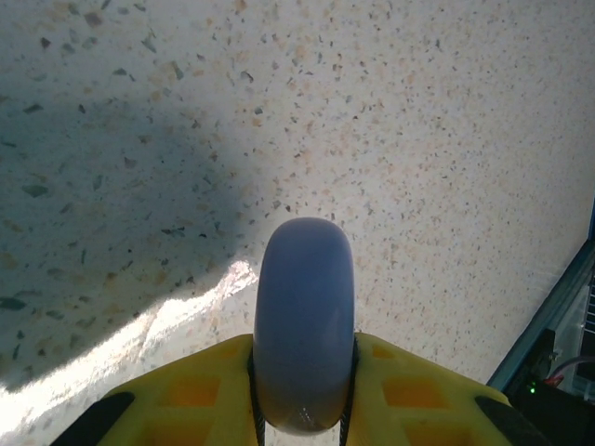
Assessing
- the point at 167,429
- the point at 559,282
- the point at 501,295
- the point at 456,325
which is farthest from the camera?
the point at 559,282

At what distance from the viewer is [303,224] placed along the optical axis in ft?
0.262

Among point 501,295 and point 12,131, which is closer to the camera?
point 12,131

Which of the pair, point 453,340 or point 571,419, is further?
point 571,419

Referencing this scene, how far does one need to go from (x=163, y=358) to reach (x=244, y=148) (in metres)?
0.069

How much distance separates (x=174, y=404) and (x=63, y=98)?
0.228ft

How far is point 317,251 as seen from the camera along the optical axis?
0.238ft

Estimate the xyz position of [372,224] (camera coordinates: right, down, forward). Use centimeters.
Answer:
(3.4, 0.1, 16.5)

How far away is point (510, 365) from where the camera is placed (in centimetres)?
37.1

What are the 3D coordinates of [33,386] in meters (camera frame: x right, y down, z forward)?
(-0.065, 0.040, 0.088)

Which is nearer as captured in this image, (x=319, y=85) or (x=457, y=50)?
(x=319, y=85)

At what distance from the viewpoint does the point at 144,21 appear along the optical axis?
8.8 cm

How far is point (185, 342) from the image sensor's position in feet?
0.372

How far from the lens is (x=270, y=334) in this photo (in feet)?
0.218

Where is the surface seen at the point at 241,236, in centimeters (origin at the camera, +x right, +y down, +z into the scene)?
(-1.8, 0.5, 11.9)

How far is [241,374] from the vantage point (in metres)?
0.067

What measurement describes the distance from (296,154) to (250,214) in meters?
0.027

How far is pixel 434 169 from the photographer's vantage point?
0.191 m

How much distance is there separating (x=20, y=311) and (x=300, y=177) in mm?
89

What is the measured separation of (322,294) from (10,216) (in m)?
0.070

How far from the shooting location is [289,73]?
11.9 centimetres

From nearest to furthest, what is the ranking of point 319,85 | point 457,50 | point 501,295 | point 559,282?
point 319,85 < point 457,50 < point 501,295 < point 559,282

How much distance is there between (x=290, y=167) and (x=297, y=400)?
8.0 centimetres
